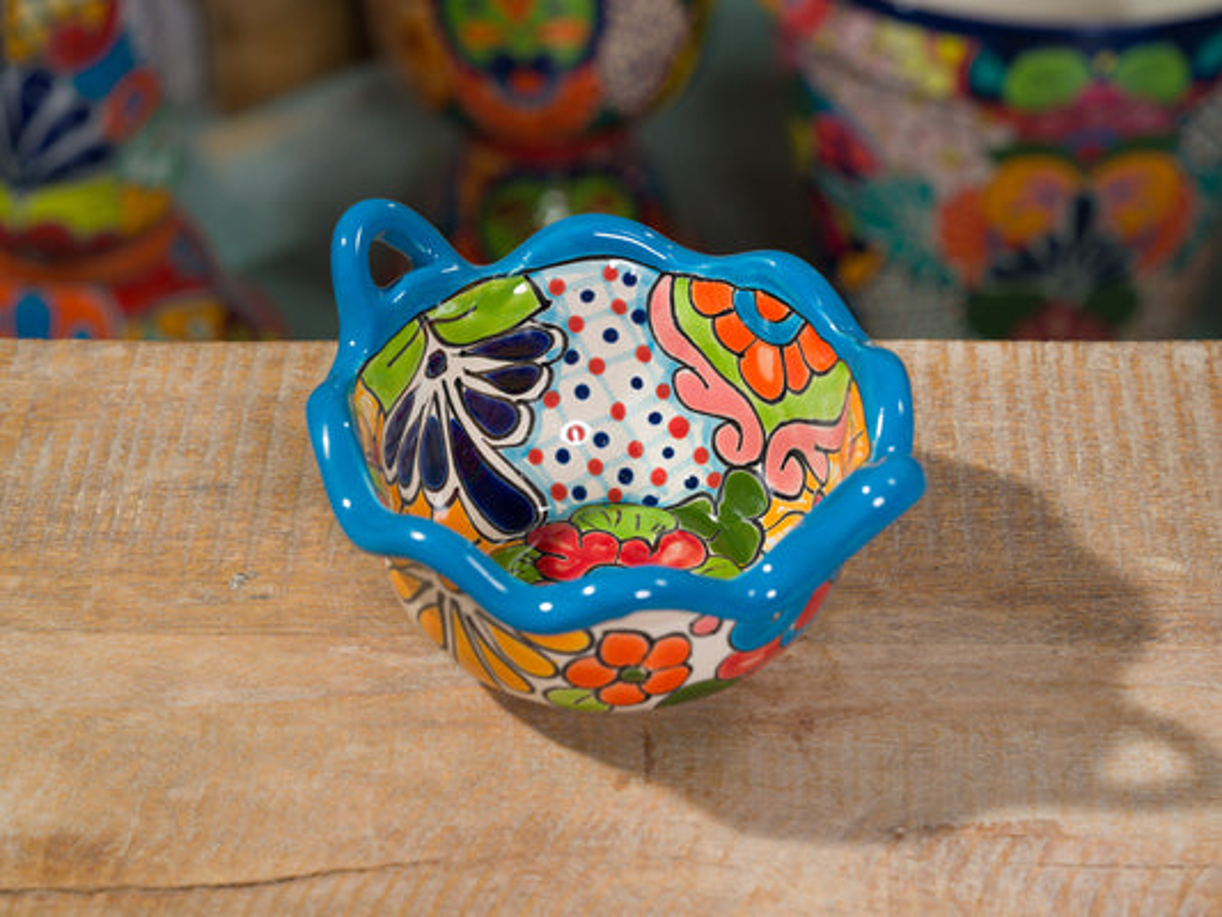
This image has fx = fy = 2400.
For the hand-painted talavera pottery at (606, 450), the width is sixteen centimetres.
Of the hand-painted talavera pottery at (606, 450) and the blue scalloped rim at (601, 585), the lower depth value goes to the blue scalloped rim.
